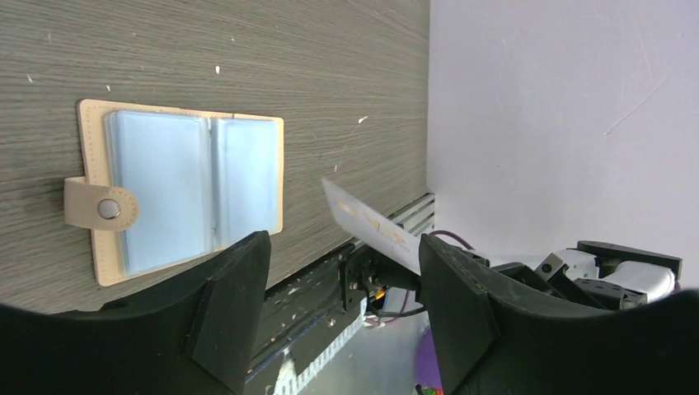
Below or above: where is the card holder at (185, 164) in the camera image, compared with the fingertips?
The card holder at (185, 164) appears above the fingertips in the camera image.

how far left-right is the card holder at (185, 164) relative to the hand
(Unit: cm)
For the card holder at (185, 164): 10 centimeters left.

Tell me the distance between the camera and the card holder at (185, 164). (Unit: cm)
About 23 centimeters.

